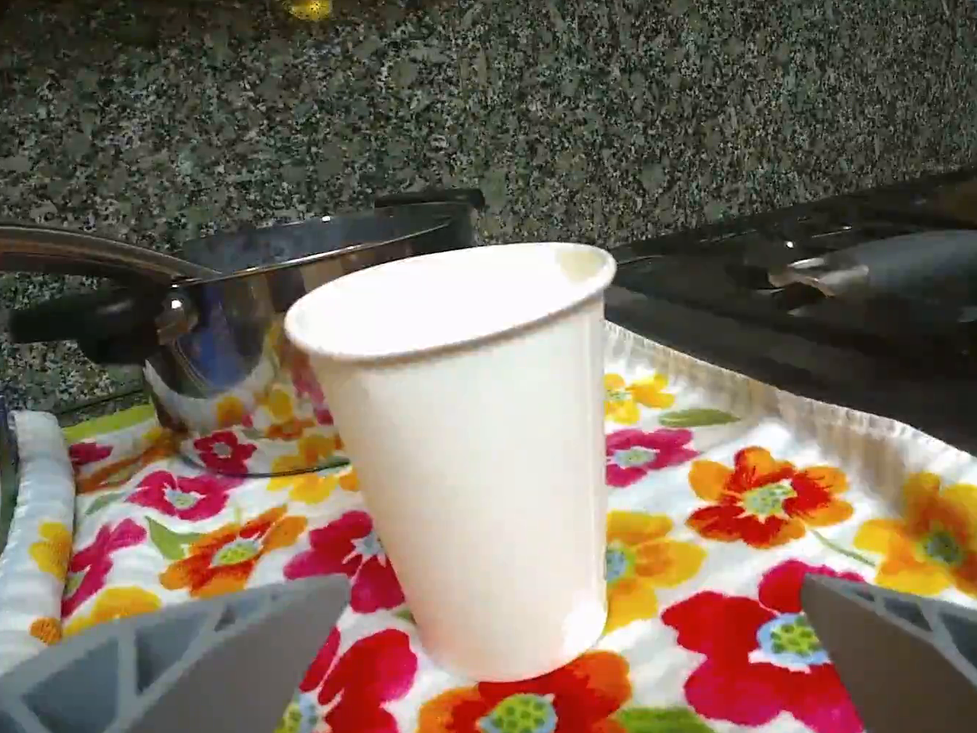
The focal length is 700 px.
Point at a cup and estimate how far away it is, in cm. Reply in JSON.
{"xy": [460, 364], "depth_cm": 14.7}
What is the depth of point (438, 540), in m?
0.172
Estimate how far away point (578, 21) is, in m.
0.619
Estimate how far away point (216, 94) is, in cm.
50.1
